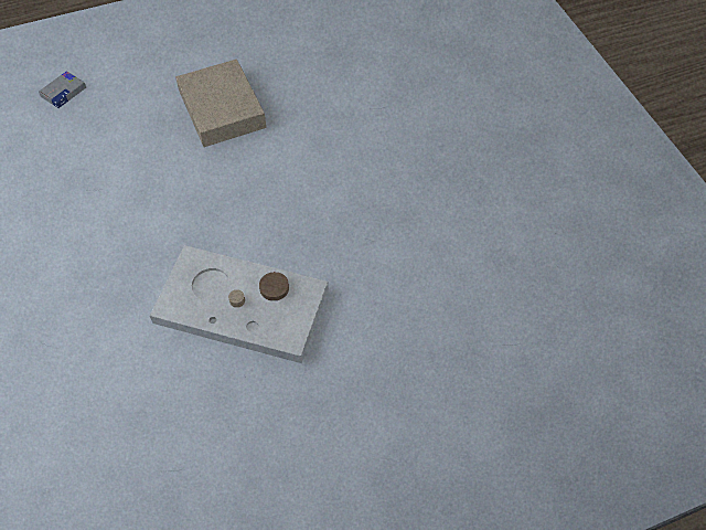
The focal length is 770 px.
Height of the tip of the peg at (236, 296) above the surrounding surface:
1.0 cm
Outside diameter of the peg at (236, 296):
1.8 cm
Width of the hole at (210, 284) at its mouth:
4.4 cm
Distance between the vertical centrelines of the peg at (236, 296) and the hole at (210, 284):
3.9 cm
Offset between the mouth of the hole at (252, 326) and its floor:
0.4 cm
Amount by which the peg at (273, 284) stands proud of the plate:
0.9 cm
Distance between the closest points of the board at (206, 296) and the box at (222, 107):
16.8 cm
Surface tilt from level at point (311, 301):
0°
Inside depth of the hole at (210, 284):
0.5 cm
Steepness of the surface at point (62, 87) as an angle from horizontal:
0°
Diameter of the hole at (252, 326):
1.4 cm
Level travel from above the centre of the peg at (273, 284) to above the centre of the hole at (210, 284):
7.4 cm
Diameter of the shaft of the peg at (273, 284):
3.4 cm
